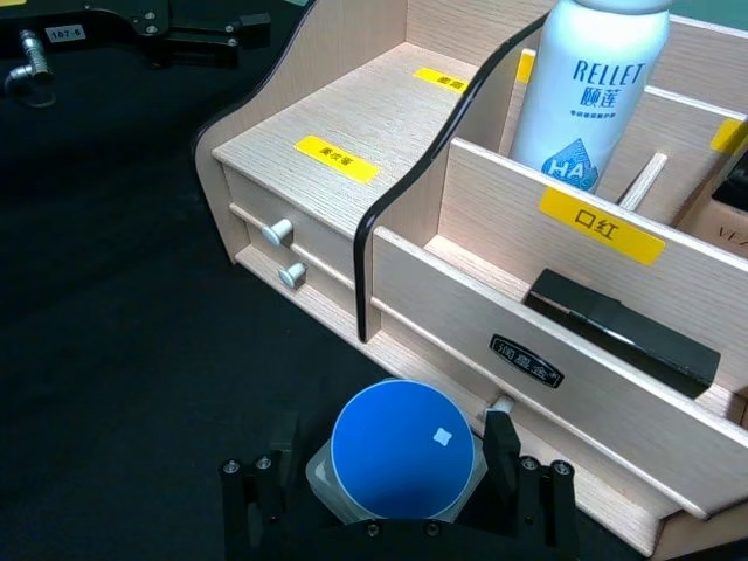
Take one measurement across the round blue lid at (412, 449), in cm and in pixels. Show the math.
Physical span ≈ 5.2 cm
Edge pixels: (331, 449), (472, 449)
Apparent span = 472 − 331 = 141 px
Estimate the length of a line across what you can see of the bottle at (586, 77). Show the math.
Physical span ≈ 4.2 cm
Edge pixels: (537, 56), (637, 100)
Apparent span = √((637 − 537)² + (100 − 56)²) = 109 px
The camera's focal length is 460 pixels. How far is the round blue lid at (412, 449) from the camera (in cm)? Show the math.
Distance from the camera = focal length × physical span ÷ apparent span = 460 × 5.2 ÷ 141 = 17.0 cm
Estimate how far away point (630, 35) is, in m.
0.16
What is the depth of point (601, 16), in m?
0.16
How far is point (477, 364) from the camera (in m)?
0.20
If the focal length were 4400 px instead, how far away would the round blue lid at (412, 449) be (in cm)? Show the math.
Distance from the camera = focal length × physical span ÷ apparent span = 4400 × 5.2 ÷ 141 = 162.3 cm
